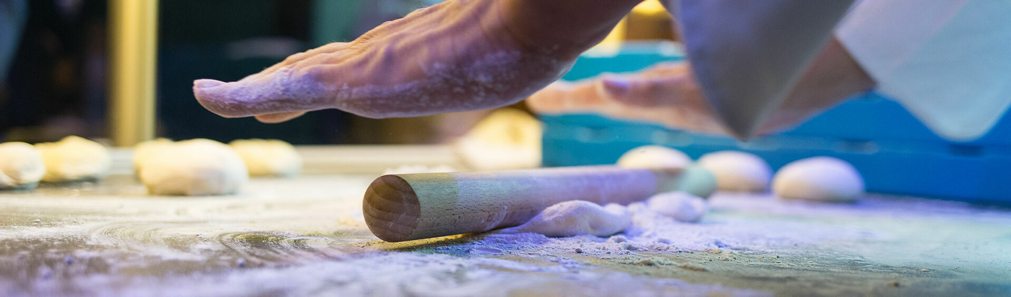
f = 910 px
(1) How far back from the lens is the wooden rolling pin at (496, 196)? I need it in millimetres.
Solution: Approximately 589 mm.
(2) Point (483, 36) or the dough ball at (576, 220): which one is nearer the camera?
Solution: I'd say point (483, 36).
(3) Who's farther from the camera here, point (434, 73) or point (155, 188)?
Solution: Point (155, 188), I'd say.
